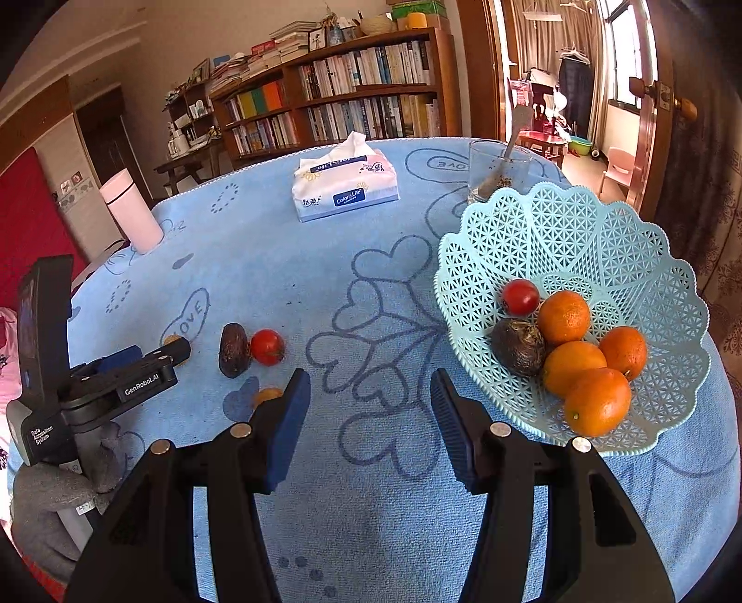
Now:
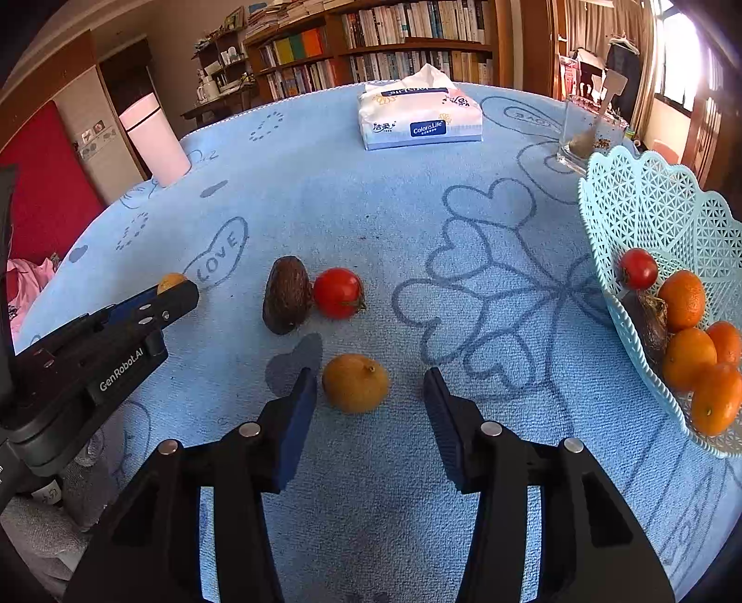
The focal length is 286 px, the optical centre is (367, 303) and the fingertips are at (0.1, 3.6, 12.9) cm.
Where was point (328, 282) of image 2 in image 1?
[258, 340]
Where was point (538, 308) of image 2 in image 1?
[416, 345]
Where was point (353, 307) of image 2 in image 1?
[276, 357]
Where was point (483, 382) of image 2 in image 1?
[366, 403]
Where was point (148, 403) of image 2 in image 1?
[142, 432]
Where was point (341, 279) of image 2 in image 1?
[267, 337]
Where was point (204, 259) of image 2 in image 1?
[178, 324]
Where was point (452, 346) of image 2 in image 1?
[345, 379]
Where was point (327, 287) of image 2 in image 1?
[258, 344]
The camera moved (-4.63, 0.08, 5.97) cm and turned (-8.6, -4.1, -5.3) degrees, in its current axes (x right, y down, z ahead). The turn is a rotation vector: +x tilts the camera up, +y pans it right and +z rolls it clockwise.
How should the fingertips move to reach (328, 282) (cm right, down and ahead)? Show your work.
Match in image 1: (258, 340)
Lens distortion: too large to triangulate
Depth ≈ 14.1 cm
Right of the camera = (x - centre x) · depth / focal length = (328 - 367) · 14.1 / 286 = -1.9 cm
Down from the camera = (y - centre y) · depth / focal length = (282 - 303) · 14.1 / 286 = -1.0 cm
Offset = (right, down, depth) - fingertips = (-1.9, -1.0, 14.1) - (0.1, 3.6, 12.9) = (-2.0, -4.6, 1.2) cm
Would closing now pinch that exact spot? no
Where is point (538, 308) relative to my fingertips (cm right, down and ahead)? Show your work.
Match in image 1: (416, 345)
Lens distortion: too large to triangulate
Depth ≈ 13.4 cm
Right of the camera ≈ 9.2 cm
Down from the camera ≈ 0.3 cm
Offset = (right, down, depth) - fingertips = (9.2, 0.3, 13.4) - (0.1, 3.6, 12.9) = (9.1, -3.3, 0.5) cm
Would closing now pinch that exact spot? no
